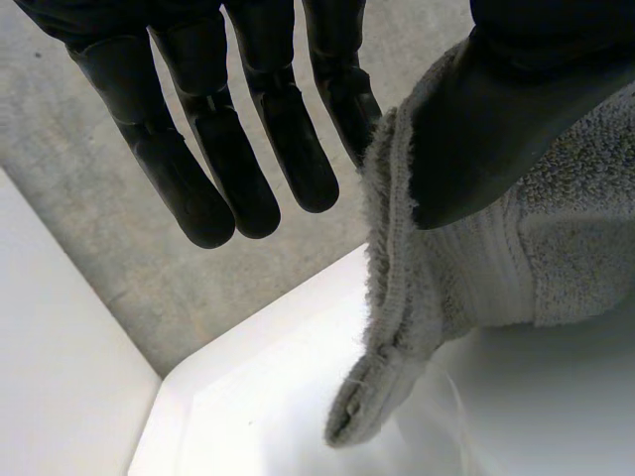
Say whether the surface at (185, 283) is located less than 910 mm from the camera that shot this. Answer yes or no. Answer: Yes.
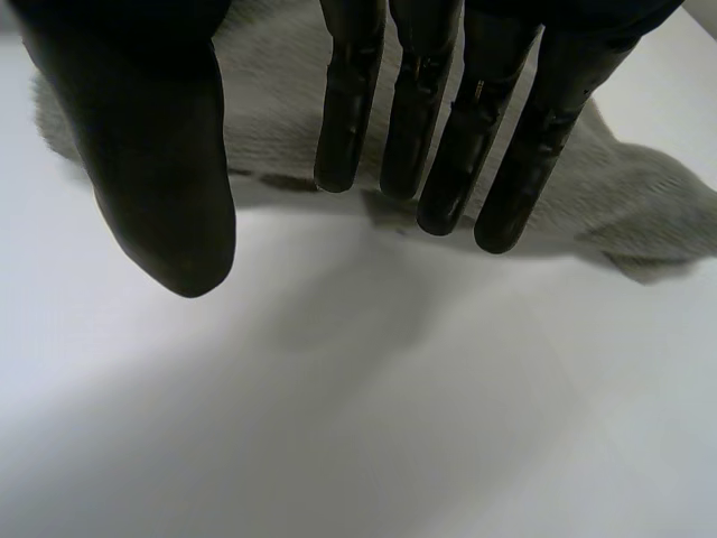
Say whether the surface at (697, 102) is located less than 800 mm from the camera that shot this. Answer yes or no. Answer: Yes.
